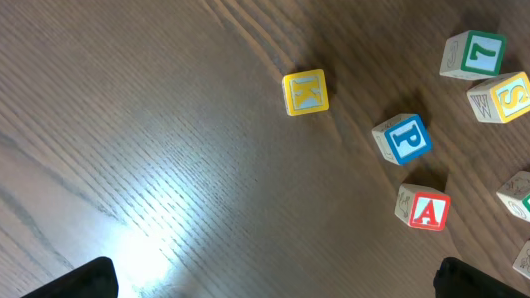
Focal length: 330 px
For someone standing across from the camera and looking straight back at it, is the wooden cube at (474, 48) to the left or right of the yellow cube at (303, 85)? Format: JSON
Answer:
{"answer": "left"}
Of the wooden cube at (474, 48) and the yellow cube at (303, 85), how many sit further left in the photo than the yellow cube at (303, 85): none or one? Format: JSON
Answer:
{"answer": "none"}
